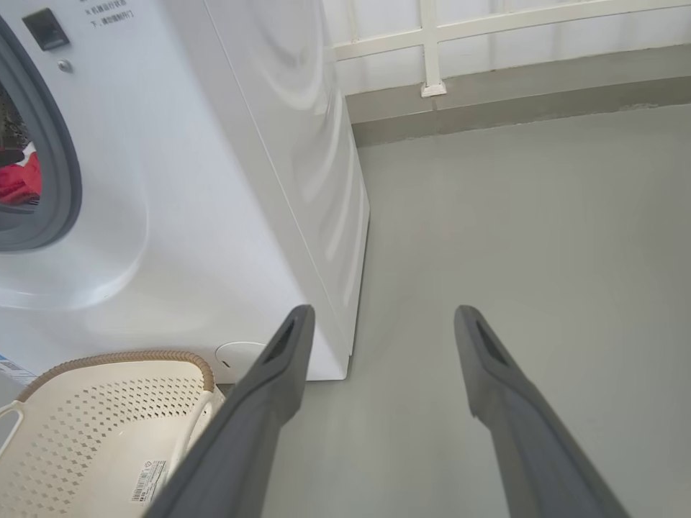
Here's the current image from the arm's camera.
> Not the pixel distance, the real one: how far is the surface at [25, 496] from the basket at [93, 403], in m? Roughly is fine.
0.12
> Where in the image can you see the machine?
[214, 180]
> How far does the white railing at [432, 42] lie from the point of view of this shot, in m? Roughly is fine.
0.84
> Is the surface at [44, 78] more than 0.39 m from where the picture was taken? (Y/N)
N
